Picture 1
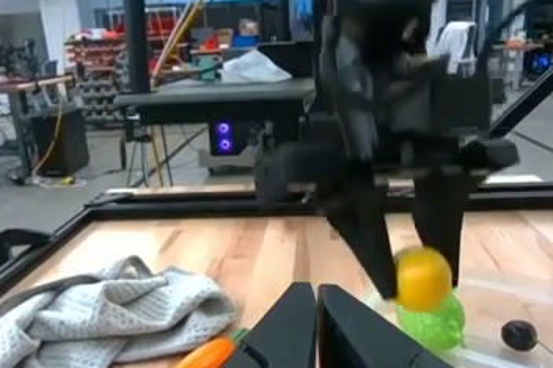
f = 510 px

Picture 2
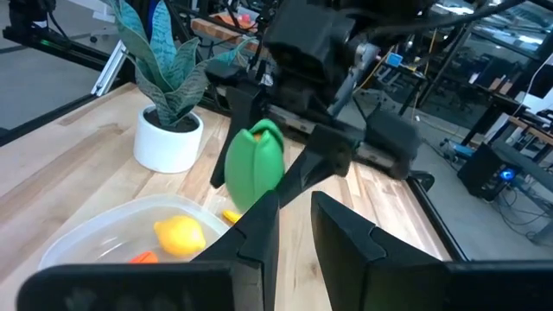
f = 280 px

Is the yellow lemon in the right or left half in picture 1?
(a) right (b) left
(a) right

